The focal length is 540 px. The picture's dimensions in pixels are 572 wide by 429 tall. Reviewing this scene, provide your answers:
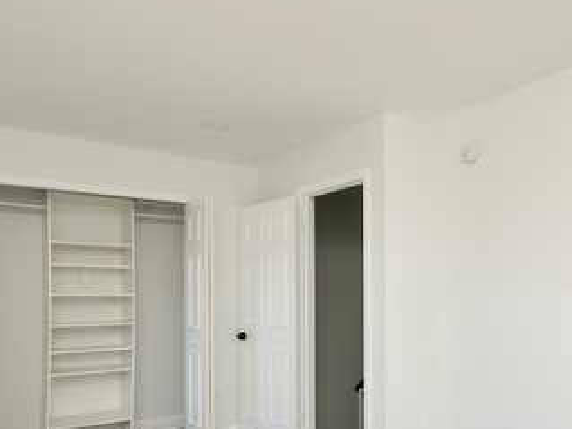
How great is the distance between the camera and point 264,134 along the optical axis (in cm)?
424

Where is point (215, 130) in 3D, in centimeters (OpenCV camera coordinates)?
(-51, -60, 418)

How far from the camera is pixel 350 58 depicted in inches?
115

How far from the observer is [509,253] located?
3.13m

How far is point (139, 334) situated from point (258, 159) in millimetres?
2033

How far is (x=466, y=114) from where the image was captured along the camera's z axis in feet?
11.7

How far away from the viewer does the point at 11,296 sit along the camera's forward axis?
4702 millimetres

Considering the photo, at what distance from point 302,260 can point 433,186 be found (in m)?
1.21

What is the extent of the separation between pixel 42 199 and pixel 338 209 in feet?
8.80

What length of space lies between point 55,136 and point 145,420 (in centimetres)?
270

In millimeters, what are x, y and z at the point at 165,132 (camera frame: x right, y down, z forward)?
(-900, -598, 4274)

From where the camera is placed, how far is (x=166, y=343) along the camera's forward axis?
532 centimetres

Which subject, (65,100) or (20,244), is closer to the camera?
(65,100)

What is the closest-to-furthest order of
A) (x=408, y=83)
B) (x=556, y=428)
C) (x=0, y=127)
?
(x=556, y=428) < (x=408, y=83) < (x=0, y=127)

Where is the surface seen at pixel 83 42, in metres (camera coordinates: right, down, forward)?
(-0.97, -0.82, 2.83)

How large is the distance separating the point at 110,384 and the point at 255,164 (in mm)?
2462

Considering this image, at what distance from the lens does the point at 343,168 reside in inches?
158

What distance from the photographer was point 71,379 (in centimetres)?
487

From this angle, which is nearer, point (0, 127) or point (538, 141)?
point (538, 141)

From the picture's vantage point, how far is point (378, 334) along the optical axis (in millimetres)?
3525

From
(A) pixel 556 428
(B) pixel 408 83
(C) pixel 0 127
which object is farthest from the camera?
(C) pixel 0 127

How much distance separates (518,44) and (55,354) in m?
4.27
